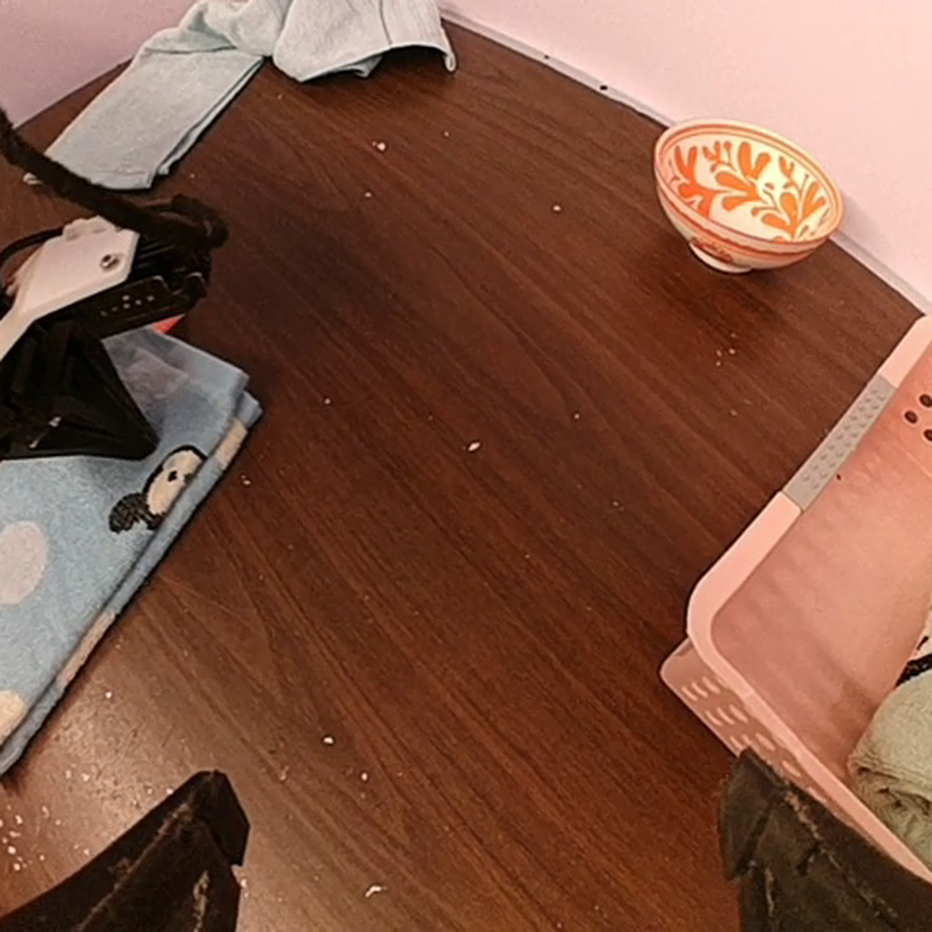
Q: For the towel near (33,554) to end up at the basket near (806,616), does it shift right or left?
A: right
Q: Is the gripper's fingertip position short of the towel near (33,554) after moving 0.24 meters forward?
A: no
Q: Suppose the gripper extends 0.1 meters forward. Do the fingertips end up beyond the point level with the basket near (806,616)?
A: no
